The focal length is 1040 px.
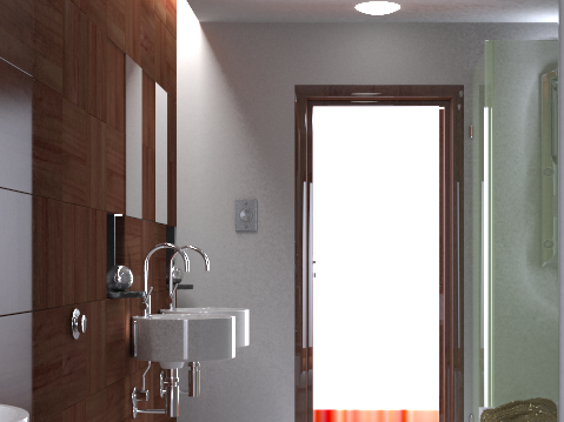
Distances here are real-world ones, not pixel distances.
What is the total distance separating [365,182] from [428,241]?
0.23 meters

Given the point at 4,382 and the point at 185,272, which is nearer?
the point at 4,382

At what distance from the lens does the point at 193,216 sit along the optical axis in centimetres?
287

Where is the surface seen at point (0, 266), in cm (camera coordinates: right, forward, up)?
(-69, 261, -14)

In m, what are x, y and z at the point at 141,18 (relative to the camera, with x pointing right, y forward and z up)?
(-0.38, 2.90, 0.52)

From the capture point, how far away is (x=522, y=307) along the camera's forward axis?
2.80 m

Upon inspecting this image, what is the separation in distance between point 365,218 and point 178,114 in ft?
1.91

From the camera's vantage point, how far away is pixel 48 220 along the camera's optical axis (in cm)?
289

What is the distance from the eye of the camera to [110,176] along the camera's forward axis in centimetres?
289

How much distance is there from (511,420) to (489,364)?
0.16 meters

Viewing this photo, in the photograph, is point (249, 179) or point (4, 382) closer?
point (4, 382)

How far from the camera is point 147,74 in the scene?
289 centimetres

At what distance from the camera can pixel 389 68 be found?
2855 mm

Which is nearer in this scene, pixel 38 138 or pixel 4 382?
pixel 4 382

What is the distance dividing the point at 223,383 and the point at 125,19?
3.38 ft

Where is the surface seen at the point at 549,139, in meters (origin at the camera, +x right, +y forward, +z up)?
(0.73, 2.82, 0.20)

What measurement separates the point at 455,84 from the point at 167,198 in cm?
84

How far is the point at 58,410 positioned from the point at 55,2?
1.11 metres

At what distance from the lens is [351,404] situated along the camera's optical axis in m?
2.82

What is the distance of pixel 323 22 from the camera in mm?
2872

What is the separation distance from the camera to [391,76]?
2.85 metres
